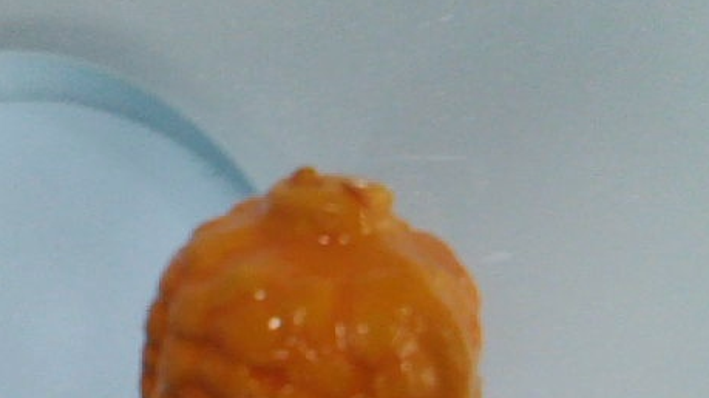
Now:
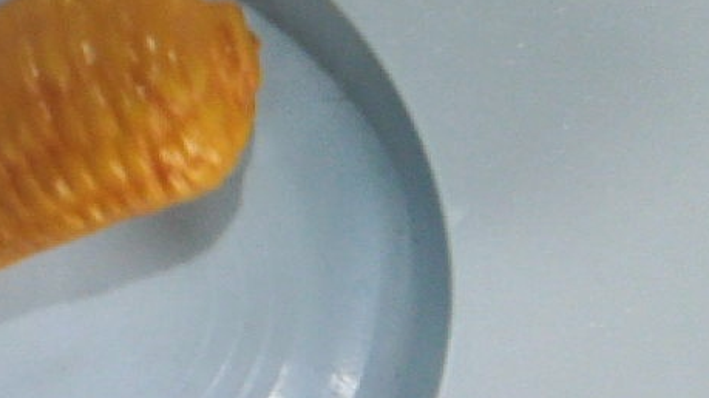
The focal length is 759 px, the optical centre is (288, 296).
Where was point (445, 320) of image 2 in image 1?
hidden
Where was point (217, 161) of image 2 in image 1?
moved
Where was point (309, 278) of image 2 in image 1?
hidden
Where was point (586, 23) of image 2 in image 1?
[388, 90]
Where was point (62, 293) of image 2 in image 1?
[52, 342]
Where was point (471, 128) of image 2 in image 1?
hidden
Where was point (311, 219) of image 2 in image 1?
hidden
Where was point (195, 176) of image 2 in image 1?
moved
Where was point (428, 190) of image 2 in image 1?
hidden
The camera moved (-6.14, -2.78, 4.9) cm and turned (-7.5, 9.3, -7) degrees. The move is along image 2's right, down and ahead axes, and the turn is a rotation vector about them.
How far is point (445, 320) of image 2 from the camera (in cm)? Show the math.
In image 1: hidden, so can't triangulate
Depth: about 17.5 cm
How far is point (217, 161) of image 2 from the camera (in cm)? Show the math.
In image 1: it moved, so can't triangulate
Depth: about 14.1 cm
